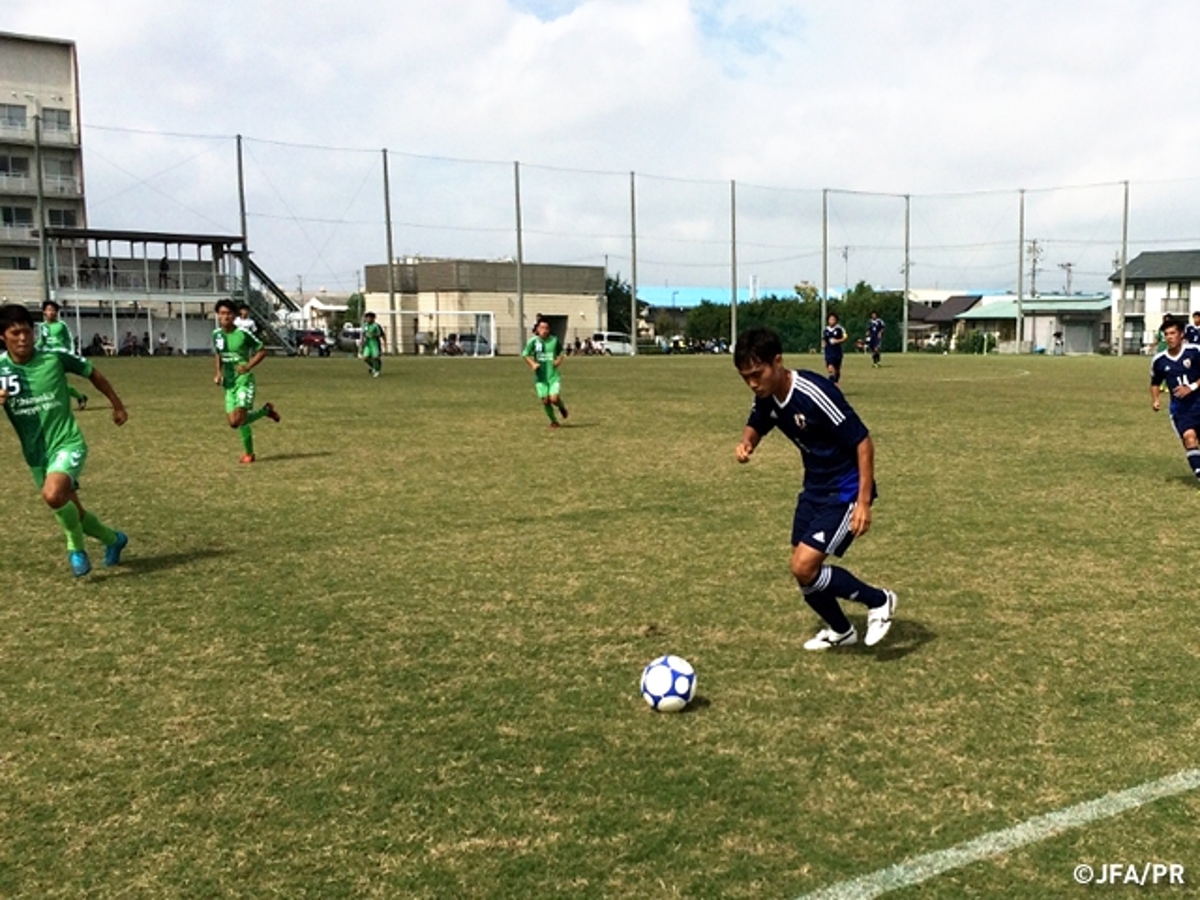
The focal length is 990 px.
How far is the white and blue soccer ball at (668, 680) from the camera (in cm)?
446.1
